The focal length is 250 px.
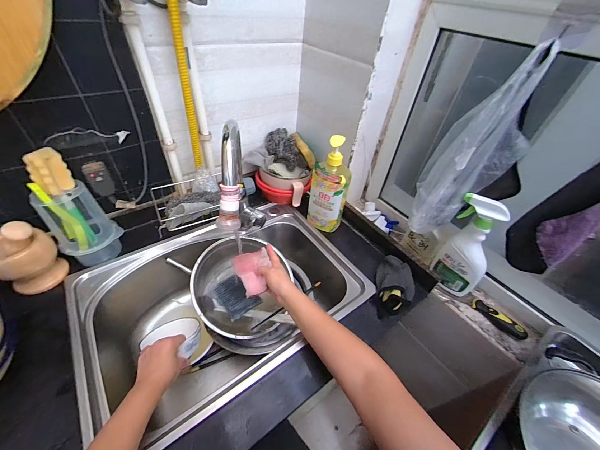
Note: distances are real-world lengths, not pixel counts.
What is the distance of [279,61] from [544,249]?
2.423ft

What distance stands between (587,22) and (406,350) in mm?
813

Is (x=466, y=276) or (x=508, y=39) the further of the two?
(x=466, y=276)

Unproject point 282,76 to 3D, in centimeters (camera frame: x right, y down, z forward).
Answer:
(-4.9, -41.7, 71.4)

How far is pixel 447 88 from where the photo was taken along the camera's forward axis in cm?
110.5

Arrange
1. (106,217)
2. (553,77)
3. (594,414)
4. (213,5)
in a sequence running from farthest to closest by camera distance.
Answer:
(553,77), (106,217), (213,5), (594,414)

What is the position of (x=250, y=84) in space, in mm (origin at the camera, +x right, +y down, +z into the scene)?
(-131, -372, 675)

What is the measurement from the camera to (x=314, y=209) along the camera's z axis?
70.4cm

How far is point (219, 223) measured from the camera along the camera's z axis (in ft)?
1.38

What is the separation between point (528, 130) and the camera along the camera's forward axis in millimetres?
752

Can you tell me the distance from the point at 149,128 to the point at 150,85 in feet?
0.33

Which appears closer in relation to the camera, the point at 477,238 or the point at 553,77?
the point at 477,238

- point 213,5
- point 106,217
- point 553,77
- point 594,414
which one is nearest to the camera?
point 594,414

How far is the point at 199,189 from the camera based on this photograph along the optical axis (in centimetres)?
60.5

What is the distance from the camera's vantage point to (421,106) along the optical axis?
2.480 feet

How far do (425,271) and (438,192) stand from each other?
0.19 m

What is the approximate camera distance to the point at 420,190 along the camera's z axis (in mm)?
550

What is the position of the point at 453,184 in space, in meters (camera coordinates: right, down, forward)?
(0.312, -0.083, 0.516)

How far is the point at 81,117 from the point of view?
1.670ft

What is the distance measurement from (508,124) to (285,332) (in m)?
0.62

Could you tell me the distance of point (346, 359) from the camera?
40.3cm

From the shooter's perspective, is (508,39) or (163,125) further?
(163,125)

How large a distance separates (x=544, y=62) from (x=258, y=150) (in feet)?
2.10
